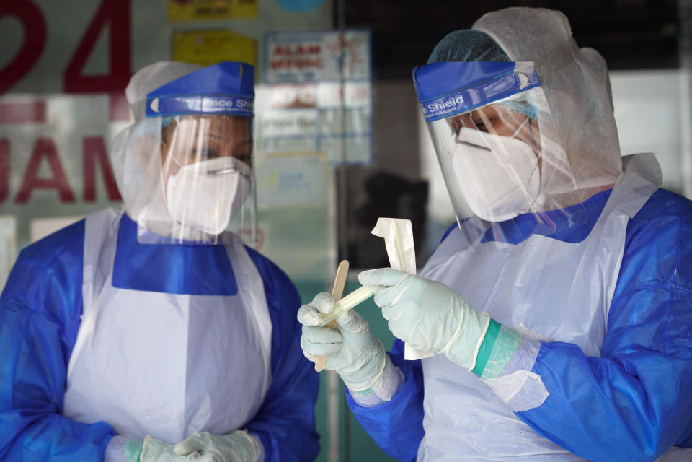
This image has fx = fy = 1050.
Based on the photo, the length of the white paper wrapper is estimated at 0.18 m.
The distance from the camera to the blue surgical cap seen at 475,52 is 1.38 m.
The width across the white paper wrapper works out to 0.03 m.
